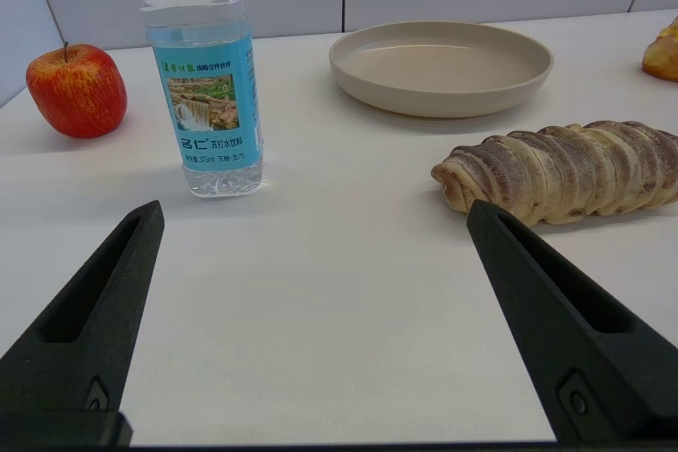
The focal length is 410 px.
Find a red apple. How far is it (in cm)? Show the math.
Pixel: (78, 90)
Edge pixels: (57, 49), (101, 134)
Span in the image = √((101 - 57)² + (134 - 49)²) = 96 px
True span ≈ 8.4 cm
Distance = focal length · true span / span in the image = 410 · 8.4 / 96 = 35.9 cm
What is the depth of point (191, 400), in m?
0.183
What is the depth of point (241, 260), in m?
0.248
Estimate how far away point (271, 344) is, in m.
0.202
